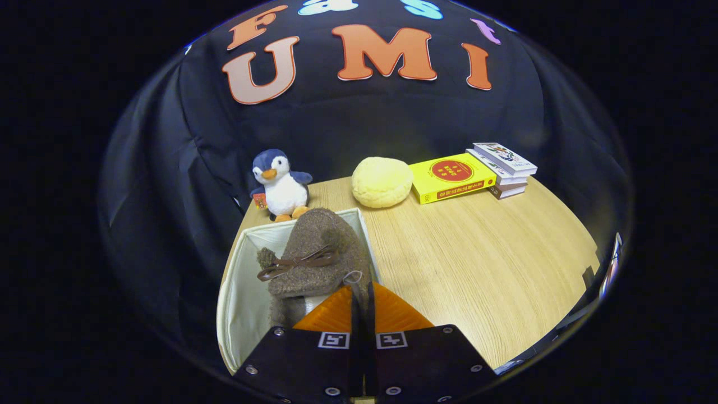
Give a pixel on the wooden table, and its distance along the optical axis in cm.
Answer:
(477, 252), 34.4 cm

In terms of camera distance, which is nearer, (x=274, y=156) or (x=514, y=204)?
(x=274, y=156)

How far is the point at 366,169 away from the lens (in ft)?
1.532

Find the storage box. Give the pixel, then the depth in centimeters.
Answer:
[238, 298], 16.9 centimeters

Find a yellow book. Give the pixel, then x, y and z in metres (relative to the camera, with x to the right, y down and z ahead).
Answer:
[451, 177], at (0.262, -0.111, 0.504)

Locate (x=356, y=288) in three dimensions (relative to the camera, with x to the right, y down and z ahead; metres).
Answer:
(-0.006, 0.068, 0.125)

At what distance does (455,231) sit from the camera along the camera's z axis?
41.0cm

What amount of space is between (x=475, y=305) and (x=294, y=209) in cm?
49.9

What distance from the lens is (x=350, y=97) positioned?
1.759 feet

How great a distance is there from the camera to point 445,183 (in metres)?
0.490

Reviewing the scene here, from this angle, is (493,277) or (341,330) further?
(493,277)

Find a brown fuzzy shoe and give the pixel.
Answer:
(320, 247)

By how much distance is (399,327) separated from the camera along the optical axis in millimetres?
77

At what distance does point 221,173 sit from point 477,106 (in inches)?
46.61

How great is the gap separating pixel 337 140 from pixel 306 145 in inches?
4.79

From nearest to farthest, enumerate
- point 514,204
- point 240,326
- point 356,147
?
point 240,326 → point 514,204 → point 356,147

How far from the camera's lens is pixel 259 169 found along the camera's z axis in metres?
0.396

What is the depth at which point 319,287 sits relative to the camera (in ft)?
0.417

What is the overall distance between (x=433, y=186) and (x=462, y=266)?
27.0cm

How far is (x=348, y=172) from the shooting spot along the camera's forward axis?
0.743m

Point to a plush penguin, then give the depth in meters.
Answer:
(280, 185), 0.447 meters

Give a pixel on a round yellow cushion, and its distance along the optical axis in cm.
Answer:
(382, 181), 44.1 cm

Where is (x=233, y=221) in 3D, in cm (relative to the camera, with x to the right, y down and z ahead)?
(-63.5, 7.0, 72.6)
